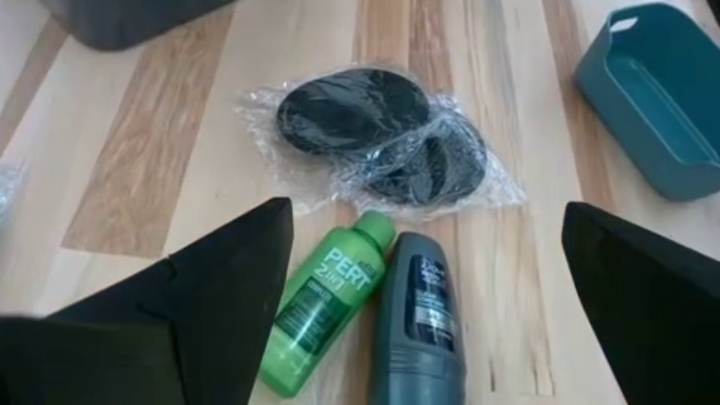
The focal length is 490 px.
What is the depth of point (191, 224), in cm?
26.2
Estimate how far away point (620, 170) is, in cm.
37.2
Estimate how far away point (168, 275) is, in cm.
6.9
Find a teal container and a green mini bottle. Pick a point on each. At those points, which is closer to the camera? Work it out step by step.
Teal container: pixel (707, 137), depth ≈ 40.6 cm
Green mini bottle: pixel (330, 285), depth ≈ 23.9 cm
Depths: 23.9 < 40.6
Answer: green mini bottle
